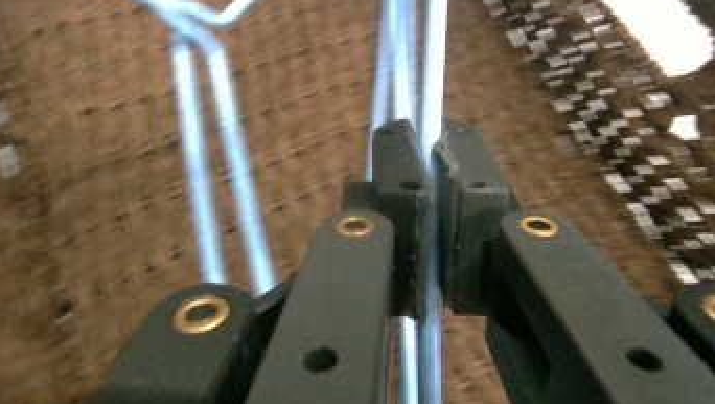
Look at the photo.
The segment joining the surface at (x=323, y=312) and the surface at (x=521, y=390) has a length of 3.6 cm.
The scene depth at the surface at (x=147, y=13) is 22.9 cm.
distance from the surface at (x=40, y=239) to the surface at (x=147, y=13) is roughly 11.8 cm
The distance from the camera to the surface at (x=323, y=312) comes out to 6.1 cm.
